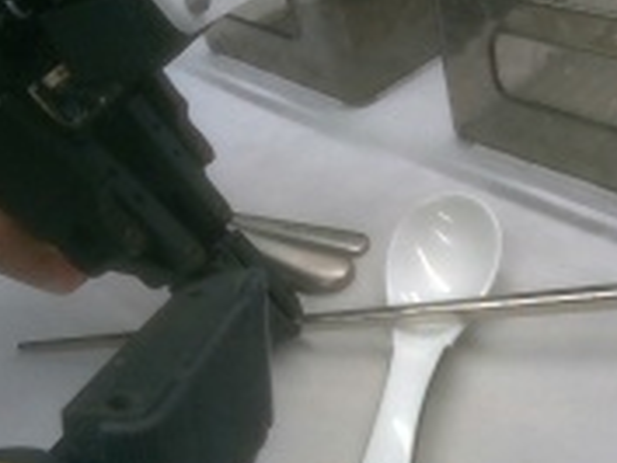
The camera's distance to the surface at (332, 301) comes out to 0.284 metres.
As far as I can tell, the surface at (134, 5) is 0.206 metres from the camera.
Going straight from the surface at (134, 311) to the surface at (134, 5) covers 0.138 metres.
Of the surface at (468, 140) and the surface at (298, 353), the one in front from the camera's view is the surface at (298, 353).
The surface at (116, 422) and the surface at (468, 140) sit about 0.297 metres from each other.
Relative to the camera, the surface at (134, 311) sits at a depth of 0.309 metres.
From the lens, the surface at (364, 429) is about 0.233 metres away.
